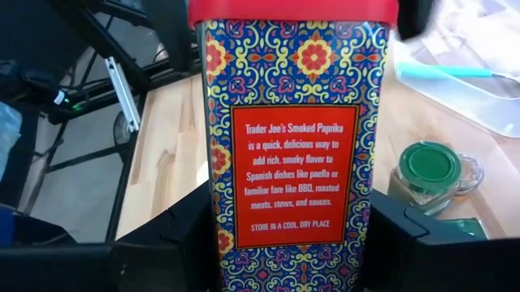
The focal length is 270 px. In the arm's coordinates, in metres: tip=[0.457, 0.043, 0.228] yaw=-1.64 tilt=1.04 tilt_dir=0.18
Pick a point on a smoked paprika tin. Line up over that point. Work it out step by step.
Smoked paprika tin: at (293, 139)
Spot straight below the gripper: (284, 189)
Error right in the image ≈ 0.017 m
Error up in the image ≈ -0.010 m (measured parallel to the ground, though from here the point appears above the landing spot)
Image right, in the arm's axes = (cos(yaw), sin(yaw)) = (cos(-1.64), sin(-1.64)) = (-0.069, -0.998)
Image up, in the arm's axes = (-sin(yaw), cos(yaw)) = (0.998, -0.069)
Move = error right × image right + error up × image up = 0.017 × (-0.069, -0.998) + (-0.010) × (0.998, -0.069) = (-0.011, -0.016) m
New position = tip + move = (0.457, 0.043) + (-0.011, -0.016) = (0.446, 0.027) m
Distance to move = √((-0.011)² + (-0.016)²) = 0.019 m
Already lined up (within 0.02 m)? 0.019 < 0.02, so yes
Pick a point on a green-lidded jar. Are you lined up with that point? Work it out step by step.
Green-lidded jar: at (427, 175)
Spot straight below the gripper: (284, 189)
Error right in the image ≈ 0.082 m
Error up in the image ≈ 0.056 m
Image right, in the arm's axes = (cos(yaw), sin(yaw)) = (cos(-1.64), sin(-1.64)) = (-0.069, -0.998)
Image up, in the arm's axes = (-sin(yaw), cos(yaw)) = (0.998, -0.069)
Move = error right × image right + error up × image up = 0.082 × (-0.069, -0.998) + 0.056 × (0.998, -0.069) = (0.050, -0.086) m
New position = tip + move = (0.457, 0.043) + (0.050, -0.086) = (0.507, -0.043) m
Distance to move = √(0.050² + (-0.086)²) = 0.099 m
Lined up (within 0.02 m)? 0.099 ≥ 0.02, so no
